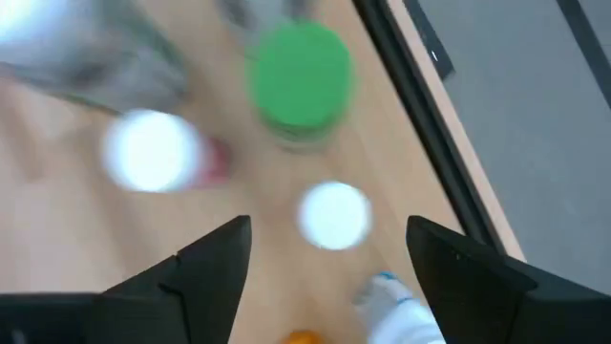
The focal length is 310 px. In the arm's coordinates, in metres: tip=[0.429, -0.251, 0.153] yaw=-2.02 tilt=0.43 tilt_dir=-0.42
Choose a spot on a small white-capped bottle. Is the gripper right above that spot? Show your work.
Small white-capped bottle: pixel (333, 215)
Going straight down, the gripper lands at: (326, 218)
Offset right in the picture ≈ 0.004 m
Offset up in the picture ≈ 0.002 m
Picture right, in the arm's axes = (cos(yaw), sin(yaw)) = (cos(-2.02), sin(-2.02)) = (-0.434, -0.901)
Picture up, in the arm's axes = (-sin(yaw), cos(yaw)) = (0.901, -0.434)
Move = offset right × picture right + offset up × picture up = 0.004 × (-0.434, -0.901) + 0.002 × (0.901, -0.434) = (0.000, -0.004) m
New position = tip + move = (0.429, -0.251) + (0.000, -0.004) = (0.429, -0.255) m
Length of the move = √(0.000² + (-0.004)²) = 0.004 m
Lined up (within 0.02 m)? 0.004 < 0.02, so yes
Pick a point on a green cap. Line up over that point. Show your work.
Green cap: pixel (301, 70)
Going straight down, the gripper lands at: (326, 218)
Offset right in the picture ≈ -0.013 m
Offset up in the picture ≈ 0.061 m
Picture right, in the arm's axes = (cos(yaw), sin(yaw)) = (cos(-2.02), sin(-2.02)) = (-0.434, -0.901)
Picture up, in the arm's axes = (-sin(yaw), cos(yaw)) = (0.901, -0.434)
Move = offset right × picture right + offset up × picture up = -0.013 × (-0.434, -0.901) + 0.061 × (0.901, -0.434) = (0.061, -0.015) m
New position = tip + move = (0.429, -0.251) + (0.061, -0.015) = (0.490, -0.266) m
Length of the move = √(0.061² + (-0.015)²) = 0.063 m
Already lined up (within 0.02 m)? 0.063 ≥ 0.02, so no
